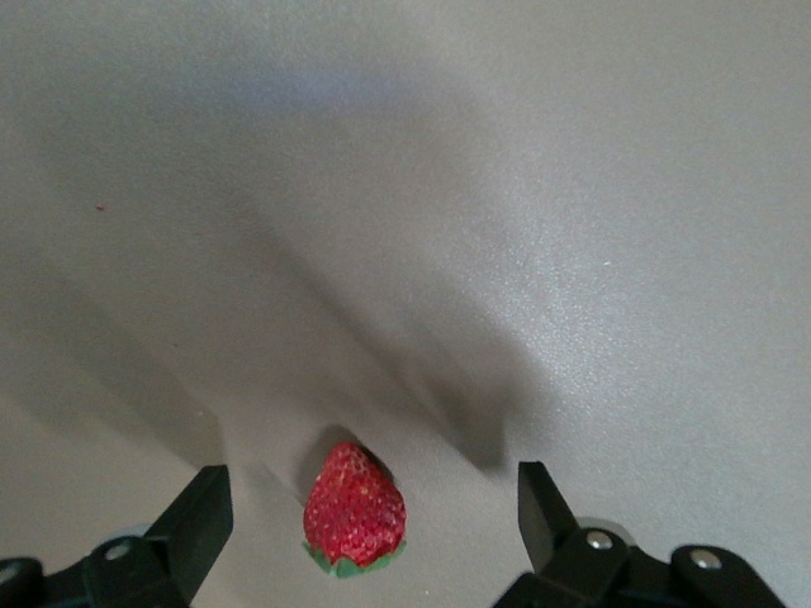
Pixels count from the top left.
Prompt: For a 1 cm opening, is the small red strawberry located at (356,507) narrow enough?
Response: Nope.

